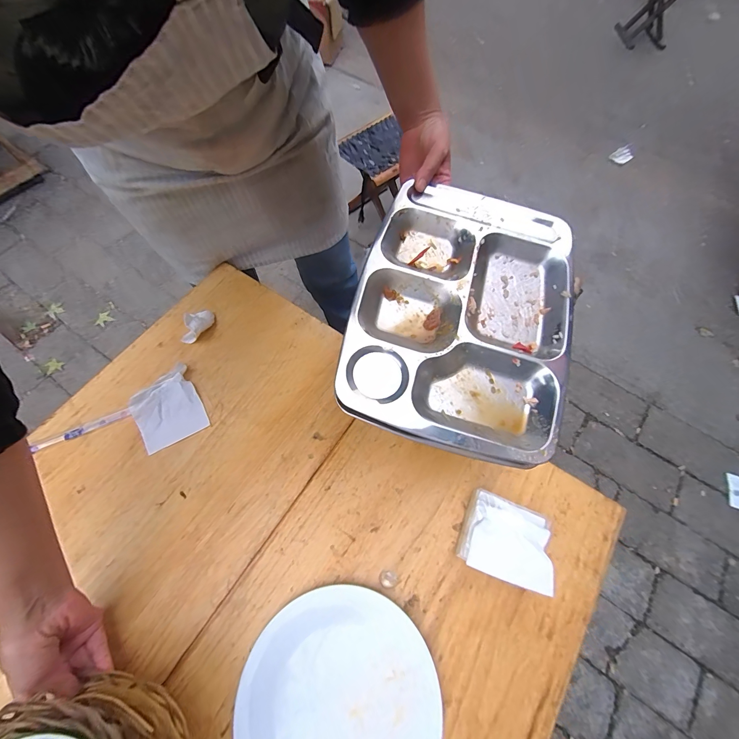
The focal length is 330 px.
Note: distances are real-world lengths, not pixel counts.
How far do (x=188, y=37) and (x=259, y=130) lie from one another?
0.285m

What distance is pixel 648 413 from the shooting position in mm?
1040

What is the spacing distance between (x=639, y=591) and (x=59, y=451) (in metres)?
1.314

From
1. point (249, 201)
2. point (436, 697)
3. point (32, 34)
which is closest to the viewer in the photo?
point (32, 34)

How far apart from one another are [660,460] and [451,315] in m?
1.036

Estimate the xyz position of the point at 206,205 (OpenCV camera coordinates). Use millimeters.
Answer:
(-261, -263, 527)

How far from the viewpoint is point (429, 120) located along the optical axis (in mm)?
452

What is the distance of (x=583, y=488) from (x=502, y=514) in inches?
5.52

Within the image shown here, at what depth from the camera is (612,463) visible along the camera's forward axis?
1011 mm

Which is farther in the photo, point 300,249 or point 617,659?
point 617,659

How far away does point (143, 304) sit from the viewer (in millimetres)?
1284

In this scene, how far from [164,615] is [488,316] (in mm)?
548

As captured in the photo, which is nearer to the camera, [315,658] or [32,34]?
[32,34]

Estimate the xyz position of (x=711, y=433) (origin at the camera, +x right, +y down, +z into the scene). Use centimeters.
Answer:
(111.7, 20.8, 107.9)

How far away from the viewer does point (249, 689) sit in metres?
0.370

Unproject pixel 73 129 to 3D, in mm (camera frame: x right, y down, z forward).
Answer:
(-189, -154, 211)

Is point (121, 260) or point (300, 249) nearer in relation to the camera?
point (300, 249)

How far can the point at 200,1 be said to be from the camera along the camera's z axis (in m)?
0.189

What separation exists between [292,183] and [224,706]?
2.361ft

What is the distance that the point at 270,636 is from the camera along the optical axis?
395 mm

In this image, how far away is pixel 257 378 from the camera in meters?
0.539

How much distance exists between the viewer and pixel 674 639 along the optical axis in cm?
83.9

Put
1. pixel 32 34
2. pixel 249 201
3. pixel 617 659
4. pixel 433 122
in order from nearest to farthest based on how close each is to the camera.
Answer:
pixel 32 34 < pixel 433 122 < pixel 249 201 < pixel 617 659
